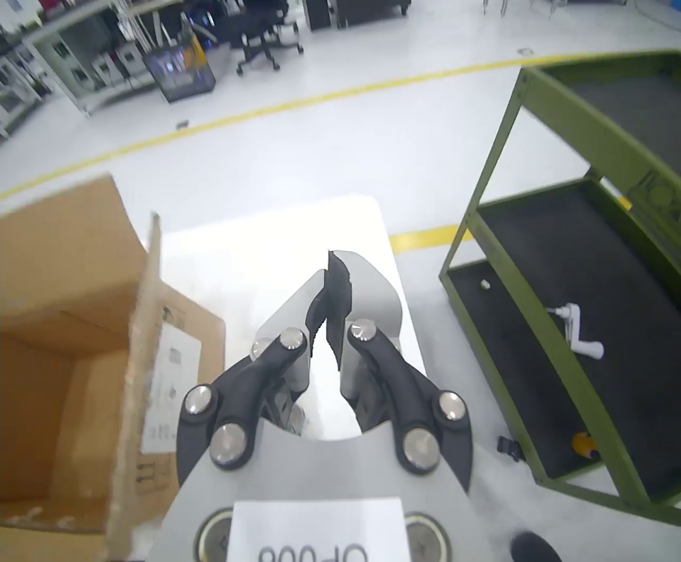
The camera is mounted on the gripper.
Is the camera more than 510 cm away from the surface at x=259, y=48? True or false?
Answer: false
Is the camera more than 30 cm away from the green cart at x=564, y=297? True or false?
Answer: true
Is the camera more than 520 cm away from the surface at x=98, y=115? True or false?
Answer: false
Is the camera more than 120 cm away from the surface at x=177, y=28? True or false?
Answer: true
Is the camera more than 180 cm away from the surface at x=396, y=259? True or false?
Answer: false
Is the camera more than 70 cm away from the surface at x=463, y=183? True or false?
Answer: true
